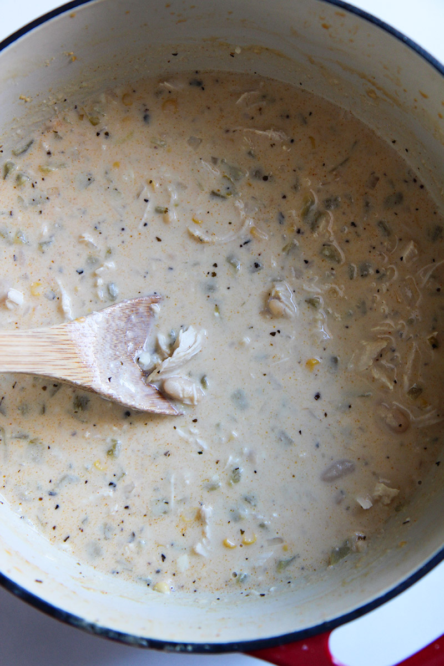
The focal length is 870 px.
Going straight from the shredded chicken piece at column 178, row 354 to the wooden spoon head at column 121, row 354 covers 2.9 centimeters.
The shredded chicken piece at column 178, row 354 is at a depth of 43.7 centimeters.
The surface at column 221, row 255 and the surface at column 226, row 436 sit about 9.4 centimeters from each other.
